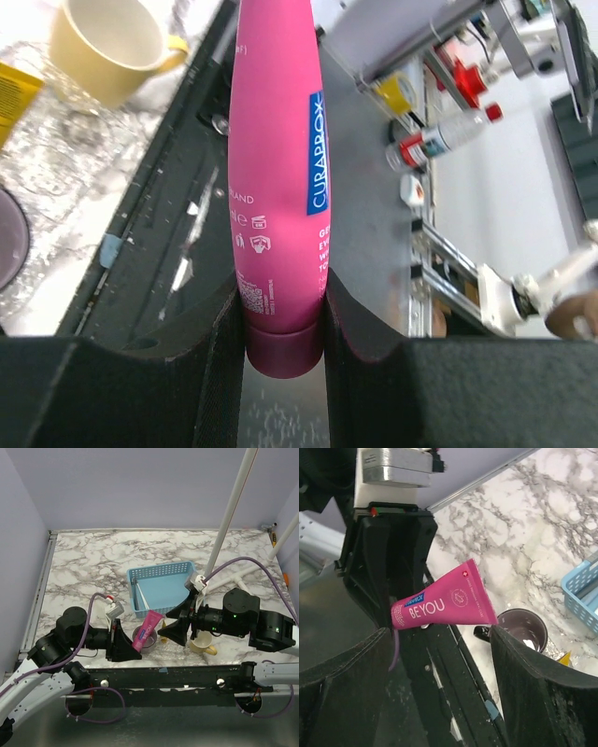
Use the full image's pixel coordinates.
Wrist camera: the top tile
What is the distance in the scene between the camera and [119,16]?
12.80 inches

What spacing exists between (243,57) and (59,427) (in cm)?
7.5

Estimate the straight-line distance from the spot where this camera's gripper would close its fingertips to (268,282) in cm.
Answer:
4.5

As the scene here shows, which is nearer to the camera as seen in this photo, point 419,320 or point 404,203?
point 419,320

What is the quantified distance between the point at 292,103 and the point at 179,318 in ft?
0.197

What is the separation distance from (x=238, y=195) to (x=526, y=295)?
96.2 centimetres

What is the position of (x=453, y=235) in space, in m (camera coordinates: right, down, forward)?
(1.000, 0.046, 2.408)

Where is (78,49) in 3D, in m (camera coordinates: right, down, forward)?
(-0.172, -0.138, 0.278)

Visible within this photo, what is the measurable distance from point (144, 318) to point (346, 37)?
0.664 metres

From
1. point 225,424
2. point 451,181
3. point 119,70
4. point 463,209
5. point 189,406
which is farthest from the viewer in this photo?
point 451,181

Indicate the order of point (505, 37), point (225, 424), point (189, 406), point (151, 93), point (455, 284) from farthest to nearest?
point (455, 284) → point (505, 37) → point (151, 93) → point (225, 424) → point (189, 406)

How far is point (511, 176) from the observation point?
2.285 meters

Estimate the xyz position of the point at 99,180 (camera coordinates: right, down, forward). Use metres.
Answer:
(-0.199, -0.047, 0.357)

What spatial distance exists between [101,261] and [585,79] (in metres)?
0.635

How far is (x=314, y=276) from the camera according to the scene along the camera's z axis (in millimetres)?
108

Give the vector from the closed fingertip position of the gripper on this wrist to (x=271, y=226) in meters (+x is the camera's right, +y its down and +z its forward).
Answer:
(-0.001, -0.019, -0.054)

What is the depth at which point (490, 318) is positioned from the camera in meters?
0.824

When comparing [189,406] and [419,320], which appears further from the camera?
[419,320]

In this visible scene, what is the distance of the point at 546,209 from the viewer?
6.737 feet

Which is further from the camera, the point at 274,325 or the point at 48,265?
the point at 48,265

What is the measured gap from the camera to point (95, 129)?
36.8cm

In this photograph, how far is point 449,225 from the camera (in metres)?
2.466

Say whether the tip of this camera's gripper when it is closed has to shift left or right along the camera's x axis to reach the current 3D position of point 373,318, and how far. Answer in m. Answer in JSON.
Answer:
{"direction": "right", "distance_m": 0.025}

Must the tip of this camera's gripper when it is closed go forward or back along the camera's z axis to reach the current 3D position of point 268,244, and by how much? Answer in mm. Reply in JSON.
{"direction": "back", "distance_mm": 51}

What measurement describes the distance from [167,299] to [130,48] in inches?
9.68

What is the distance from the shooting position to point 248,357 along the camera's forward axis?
0.127m

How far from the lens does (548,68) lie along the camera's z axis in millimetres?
644
